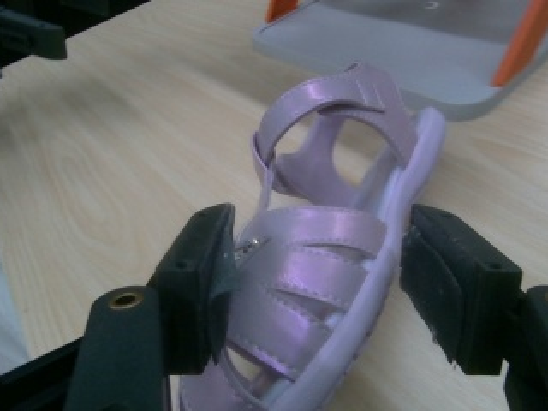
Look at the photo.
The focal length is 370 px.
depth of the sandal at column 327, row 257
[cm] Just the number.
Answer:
8.8
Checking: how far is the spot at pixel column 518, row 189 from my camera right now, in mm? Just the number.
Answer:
185
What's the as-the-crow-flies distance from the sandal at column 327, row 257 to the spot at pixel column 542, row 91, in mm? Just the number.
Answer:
230
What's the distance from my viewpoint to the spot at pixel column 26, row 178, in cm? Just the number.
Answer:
29.5
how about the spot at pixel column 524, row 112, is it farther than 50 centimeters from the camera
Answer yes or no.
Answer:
no
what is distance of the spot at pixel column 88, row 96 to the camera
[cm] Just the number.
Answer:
37.1
